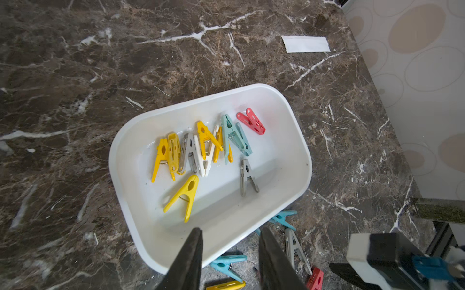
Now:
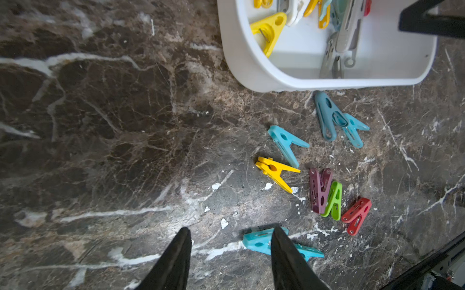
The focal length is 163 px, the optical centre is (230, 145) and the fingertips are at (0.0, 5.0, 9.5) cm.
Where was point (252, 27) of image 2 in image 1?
[171, 203]
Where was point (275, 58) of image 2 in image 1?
[199, 204]
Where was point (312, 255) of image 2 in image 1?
out of view
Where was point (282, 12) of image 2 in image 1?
[193, 174]
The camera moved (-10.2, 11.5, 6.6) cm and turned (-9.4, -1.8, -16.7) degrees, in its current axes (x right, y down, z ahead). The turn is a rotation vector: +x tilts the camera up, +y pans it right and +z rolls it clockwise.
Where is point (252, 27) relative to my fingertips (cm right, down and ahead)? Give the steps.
In image 1: (171, 203)
Lens distortion: small, but non-square pixels can throw off triangulation
Estimated depth ≈ 15.4 cm
Right of the camera ≈ 2.1 cm
Down from the camera ≈ -10.5 cm
Offset = (right, down, depth) - fingertips = (2.1, -10.5, 15.4) - (0.0, 5.0, 9.5) = (2.1, -15.5, 5.9) cm
Between the fingers? no
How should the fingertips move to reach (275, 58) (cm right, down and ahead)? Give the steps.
In image 1: (199, 204)
Lens distortion: small, but non-square pixels can throw off triangulation
Estimated depth ≈ 17.9 cm
Right of the camera ≈ 5.0 cm
Down from the camera ≈ -8.9 cm
Offset = (right, down, depth) - fingertips = (5.0, -8.9, 17.9) - (0.0, 5.0, 9.5) = (5.0, -13.9, 8.4) cm
Between the fingers? no
